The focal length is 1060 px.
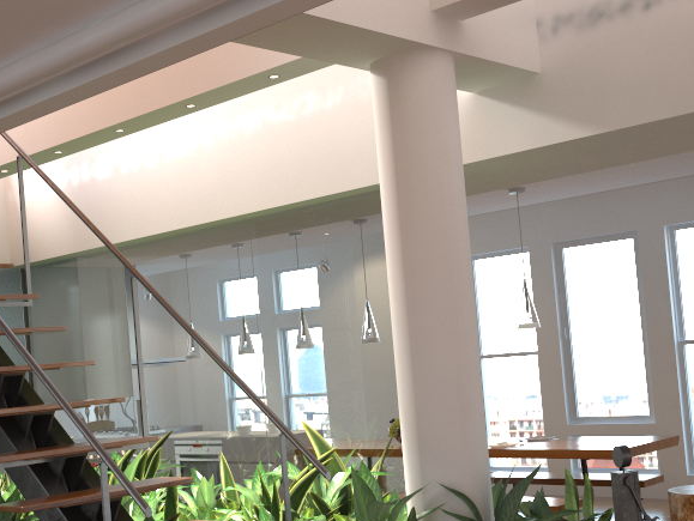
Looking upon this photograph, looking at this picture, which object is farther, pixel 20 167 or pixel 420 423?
pixel 20 167

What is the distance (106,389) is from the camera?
6.89 meters

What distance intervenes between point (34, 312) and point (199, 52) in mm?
5097

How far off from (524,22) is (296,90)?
1.42 meters

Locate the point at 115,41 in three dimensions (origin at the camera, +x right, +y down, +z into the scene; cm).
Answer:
(-58, -55, 266)

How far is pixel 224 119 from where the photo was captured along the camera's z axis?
593 cm

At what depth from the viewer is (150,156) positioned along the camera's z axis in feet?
20.9

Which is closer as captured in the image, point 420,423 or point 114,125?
point 420,423

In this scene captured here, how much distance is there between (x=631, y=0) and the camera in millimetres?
4373

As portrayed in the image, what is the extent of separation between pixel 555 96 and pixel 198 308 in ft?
8.64

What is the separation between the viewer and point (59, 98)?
311 cm

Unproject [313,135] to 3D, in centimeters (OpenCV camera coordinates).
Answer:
(-17, -64, 549)

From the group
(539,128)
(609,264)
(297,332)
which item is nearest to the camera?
(539,128)

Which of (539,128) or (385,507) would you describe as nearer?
(385,507)

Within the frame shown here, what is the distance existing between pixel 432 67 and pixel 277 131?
171cm

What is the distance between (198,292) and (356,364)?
129 centimetres

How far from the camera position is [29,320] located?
295 inches

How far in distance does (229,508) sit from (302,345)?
0.95 meters

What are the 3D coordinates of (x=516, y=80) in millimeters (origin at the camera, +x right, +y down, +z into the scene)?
(725, -773, 4710)

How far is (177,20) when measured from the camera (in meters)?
2.58

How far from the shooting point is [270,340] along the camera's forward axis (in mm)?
5890

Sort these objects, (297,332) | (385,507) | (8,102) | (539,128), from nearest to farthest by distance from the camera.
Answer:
(8,102)
(385,507)
(539,128)
(297,332)

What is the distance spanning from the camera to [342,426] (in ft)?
18.2
